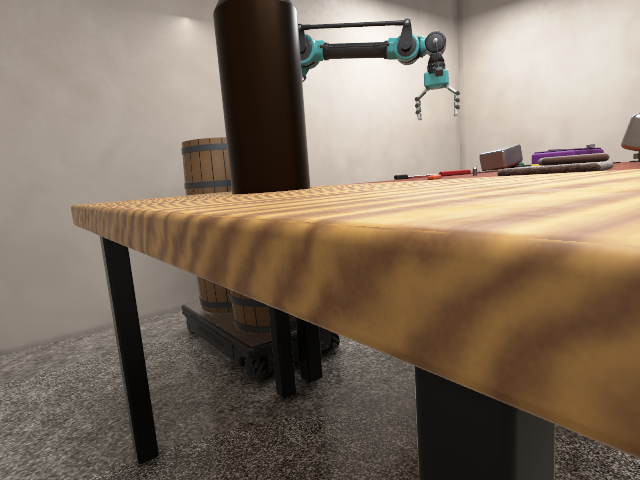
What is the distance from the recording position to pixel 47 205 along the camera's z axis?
2.155 m

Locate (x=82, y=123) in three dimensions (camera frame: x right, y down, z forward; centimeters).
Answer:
(-133.0, -65.3, 222.4)

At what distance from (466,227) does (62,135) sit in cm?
256.5

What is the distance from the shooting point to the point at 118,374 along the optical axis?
1.765 metres

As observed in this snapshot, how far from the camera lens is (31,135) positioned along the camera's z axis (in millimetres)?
2090

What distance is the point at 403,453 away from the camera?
1135 mm

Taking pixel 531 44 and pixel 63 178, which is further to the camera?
pixel 531 44

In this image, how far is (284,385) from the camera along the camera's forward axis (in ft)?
4.760

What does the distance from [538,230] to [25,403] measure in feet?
6.601

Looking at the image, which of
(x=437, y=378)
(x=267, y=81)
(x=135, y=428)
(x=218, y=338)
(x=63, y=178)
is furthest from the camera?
(x=63, y=178)

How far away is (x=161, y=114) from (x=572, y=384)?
271.5 cm

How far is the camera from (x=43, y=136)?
2.121 m

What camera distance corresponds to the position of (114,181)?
92.25 inches

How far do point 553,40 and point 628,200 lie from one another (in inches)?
165.52

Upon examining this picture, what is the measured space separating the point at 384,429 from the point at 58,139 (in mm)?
2189

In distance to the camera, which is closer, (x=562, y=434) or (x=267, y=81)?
(x=267, y=81)

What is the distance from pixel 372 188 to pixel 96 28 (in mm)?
2363

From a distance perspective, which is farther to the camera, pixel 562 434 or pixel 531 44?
pixel 531 44

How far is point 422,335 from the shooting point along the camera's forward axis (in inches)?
6.01

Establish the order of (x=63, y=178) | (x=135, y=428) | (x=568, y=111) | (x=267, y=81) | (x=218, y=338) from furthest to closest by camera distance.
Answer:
(x=568, y=111)
(x=63, y=178)
(x=218, y=338)
(x=135, y=428)
(x=267, y=81)

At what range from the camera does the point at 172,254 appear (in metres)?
0.399

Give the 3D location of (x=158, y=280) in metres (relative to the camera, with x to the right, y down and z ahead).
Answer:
(-1.033, 0.259, 2.539)

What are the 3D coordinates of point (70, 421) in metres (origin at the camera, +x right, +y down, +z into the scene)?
(-0.894, 0.651, 1.423)
